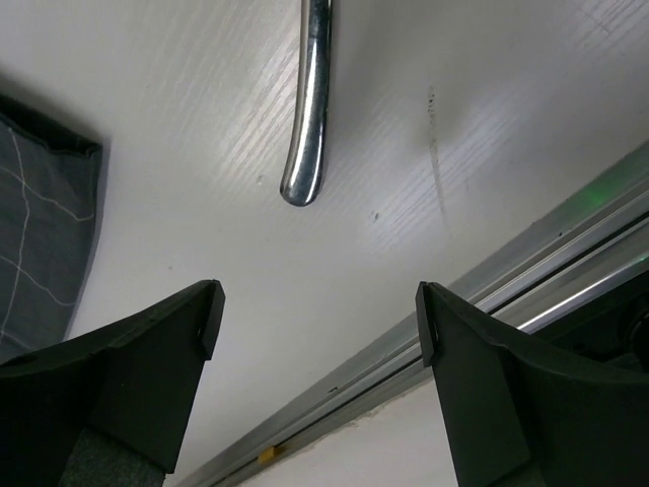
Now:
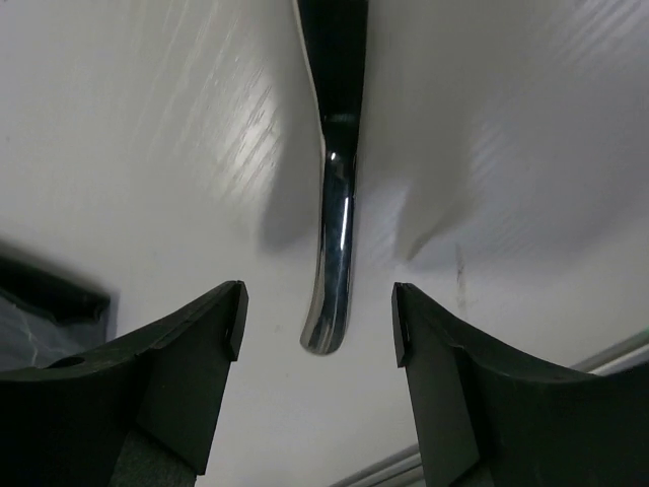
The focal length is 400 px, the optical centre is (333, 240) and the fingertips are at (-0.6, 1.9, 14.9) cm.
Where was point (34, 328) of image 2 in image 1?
[26, 155]
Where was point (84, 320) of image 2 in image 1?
[76, 154]
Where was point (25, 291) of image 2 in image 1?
[22, 120]
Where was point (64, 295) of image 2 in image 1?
[58, 130]
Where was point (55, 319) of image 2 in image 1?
[48, 147]
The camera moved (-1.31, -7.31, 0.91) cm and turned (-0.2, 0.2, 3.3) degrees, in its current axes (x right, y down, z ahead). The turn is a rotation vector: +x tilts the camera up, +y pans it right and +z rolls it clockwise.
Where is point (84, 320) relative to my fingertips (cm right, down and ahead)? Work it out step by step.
In image 1: (76, 154)
Lens distortion: small
Without the rotation = (76, 154) rotated by (0.2, -0.2, -3.3) degrees = (69, 167)
Disparity in y = 167 − 320 = -153 px
Pixels from centre = 167 − 240 = -73 px
Depth = (focal length × move down − pixels from centre × move ahead) / disparity = (400 × (-7.31) − (-73) × 0.91) / (-153) = (-2924 − (-66.43)) / (-153) = -2857.57 / (-153) = 18.7 cm
Right of the camera = (x − centre x) × depth / focal length = (84 − 333) × 18.7 / 400 = -11.6 cm
Down from the camera = (y − centre y) × depth / focal length = (320 − 240) × 18.7 / 400 = 3.7 cm
Offset = (right, down, depth) − fingertips = (-11.6, 3.7, 18.7) − (-0.6, 1.9, 14.9) = (-11.0, 1.8, 3.8) cm
Between the fingers? no
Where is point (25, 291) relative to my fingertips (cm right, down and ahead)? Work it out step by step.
In image 1: (22, 120)
Lens distortion: small
Without the rotation = (22, 120) rotated by (0.2, -0.2, -3.3) degrees = (13, 136)
Disparity in y = 136 − 291 = -155 px
Pixels from centre = 136 − 240 = -104 px
Depth = (focal length × move down − pixels from centre × move ahead) / disparity = (400 × (-7.31) − (-104) × 0.91) / (-155) = (-2924 − (-94.64)) / (-155) = -2829.36 / (-155) = 18.3 cm
Right of the camera ≈ -14.3 cm
Down from the camera ≈ 2.4 cm
Offset = (right, down, depth) − fingertips = (-14.3, 2.4, 18.3) − (-0.6, 1.9, 14.9) = (-13.7, 0.5, 3.4) cm
Between the fingers? no
